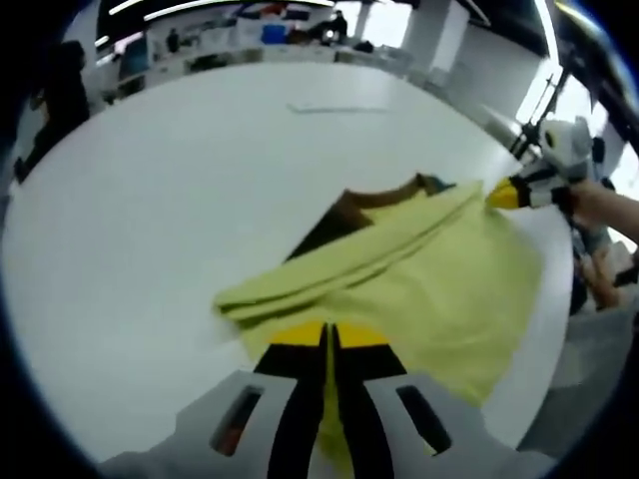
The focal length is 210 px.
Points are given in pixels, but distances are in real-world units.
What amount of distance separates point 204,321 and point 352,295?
10.3cm

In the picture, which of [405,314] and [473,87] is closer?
[405,314]

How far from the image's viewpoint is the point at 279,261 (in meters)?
0.153

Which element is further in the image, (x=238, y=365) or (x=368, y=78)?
(x=368, y=78)

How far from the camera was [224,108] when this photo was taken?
0.300 meters

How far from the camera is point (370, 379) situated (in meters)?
0.062

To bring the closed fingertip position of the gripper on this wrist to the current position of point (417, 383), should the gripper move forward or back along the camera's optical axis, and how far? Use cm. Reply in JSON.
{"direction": "back", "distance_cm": 6.8}

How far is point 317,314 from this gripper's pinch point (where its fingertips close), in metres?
0.005

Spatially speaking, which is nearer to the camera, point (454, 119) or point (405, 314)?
point (405, 314)

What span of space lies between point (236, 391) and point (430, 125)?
54.8 cm

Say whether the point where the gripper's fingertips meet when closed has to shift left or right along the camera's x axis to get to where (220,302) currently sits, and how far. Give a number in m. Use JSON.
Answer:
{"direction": "left", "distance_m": 0.060}

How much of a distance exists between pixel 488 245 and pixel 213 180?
1.037 feet

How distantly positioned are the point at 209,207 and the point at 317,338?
149 mm

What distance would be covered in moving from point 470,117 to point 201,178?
499.4 cm

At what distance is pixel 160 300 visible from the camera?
0.375 ft

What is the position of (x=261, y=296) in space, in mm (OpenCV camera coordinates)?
(-39, 37, 118)

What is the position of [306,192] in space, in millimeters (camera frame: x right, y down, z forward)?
(-21, -41, 201)

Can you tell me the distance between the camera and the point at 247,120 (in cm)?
27.6

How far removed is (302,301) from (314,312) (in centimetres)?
1.1

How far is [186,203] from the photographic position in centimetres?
16.9

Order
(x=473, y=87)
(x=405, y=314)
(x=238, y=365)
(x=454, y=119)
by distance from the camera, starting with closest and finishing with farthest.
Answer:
1. (x=238, y=365)
2. (x=405, y=314)
3. (x=454, y=119)
4. (x=473, y=87)

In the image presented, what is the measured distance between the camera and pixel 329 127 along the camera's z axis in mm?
294

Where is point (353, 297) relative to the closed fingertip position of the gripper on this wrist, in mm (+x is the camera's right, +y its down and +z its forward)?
(20, -8, 13)

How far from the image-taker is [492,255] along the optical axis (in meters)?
0.191

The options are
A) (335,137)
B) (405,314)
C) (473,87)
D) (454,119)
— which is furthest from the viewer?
(473,87)

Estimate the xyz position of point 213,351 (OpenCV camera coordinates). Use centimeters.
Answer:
(-7.3, 7.4, 10.6)

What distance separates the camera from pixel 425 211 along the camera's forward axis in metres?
0.204
